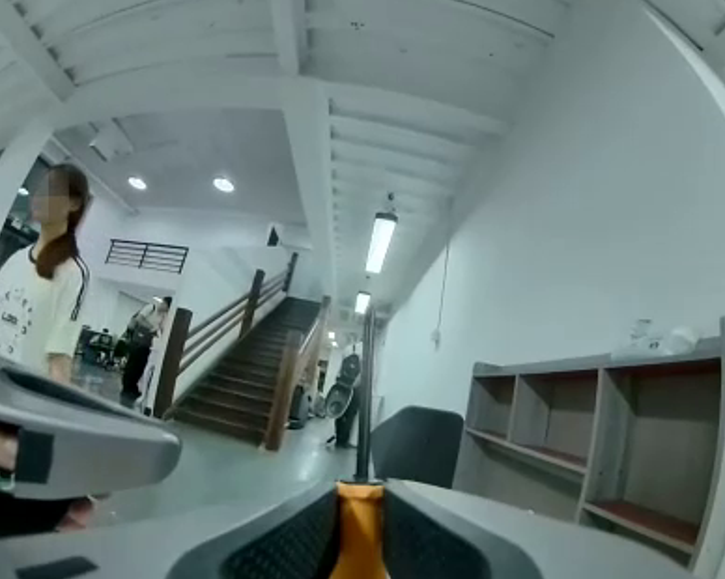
Give me the range from the camera to the spot at (x=507, y=116). [centimetres] -> around 145 cm
For the spot at (x=178, y=402) and the spot at (x=144, y=129), whose distance to the camera is larger? -> the spot at (x=144, y=129)
What's the depth of the spot at (x=383, y=230) in this frame? [centimetres] -> around 251 cm
Report the depth value at the spot at (x=440, y=275). [centimetres] -> around 237 cm
What depth does the camera see the spot at (x=363, y=226) at? [centimetres] -> around 320 cm
What's the z-distance of the spot at (x=189, y=411) from the camera? [centimetres] -> around 273 cm
Distance between the spot at (x=363, y=226) and the spot at (x=440, y=275) please
[centimetres] -> around 120 cm
